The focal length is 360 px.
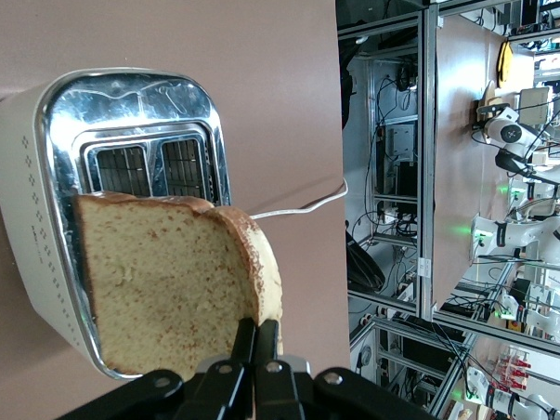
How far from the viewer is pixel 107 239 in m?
0.205

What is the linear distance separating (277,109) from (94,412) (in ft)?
1.967

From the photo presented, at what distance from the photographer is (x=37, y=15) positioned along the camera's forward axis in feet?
1.191

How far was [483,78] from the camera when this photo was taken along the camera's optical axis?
5.579ft

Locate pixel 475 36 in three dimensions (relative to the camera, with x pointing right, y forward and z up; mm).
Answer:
(844, 1531, 750)

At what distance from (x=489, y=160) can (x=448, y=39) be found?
3.081ft

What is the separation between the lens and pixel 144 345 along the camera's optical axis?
0.689ft

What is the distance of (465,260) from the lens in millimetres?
1784

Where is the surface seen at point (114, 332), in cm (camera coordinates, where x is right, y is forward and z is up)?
(-10.2, 22.1, -7.5)

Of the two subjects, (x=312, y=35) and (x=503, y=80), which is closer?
(x=312, y=35)

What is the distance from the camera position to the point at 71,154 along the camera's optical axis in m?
0.238

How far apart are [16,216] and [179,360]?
0.721 ft

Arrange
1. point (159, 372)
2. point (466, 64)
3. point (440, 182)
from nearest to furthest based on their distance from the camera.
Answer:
point (159, 372) < point (440, 182) < point (466, 64)

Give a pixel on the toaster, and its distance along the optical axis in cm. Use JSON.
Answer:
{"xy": [122, 108], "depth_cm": 25.9}

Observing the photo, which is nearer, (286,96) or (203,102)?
(203,102)

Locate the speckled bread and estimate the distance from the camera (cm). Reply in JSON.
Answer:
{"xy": [163, 285], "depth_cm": 18.9}

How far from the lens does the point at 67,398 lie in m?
0.421

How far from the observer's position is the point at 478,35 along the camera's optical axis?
157.8 cm

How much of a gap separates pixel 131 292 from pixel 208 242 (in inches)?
2.84
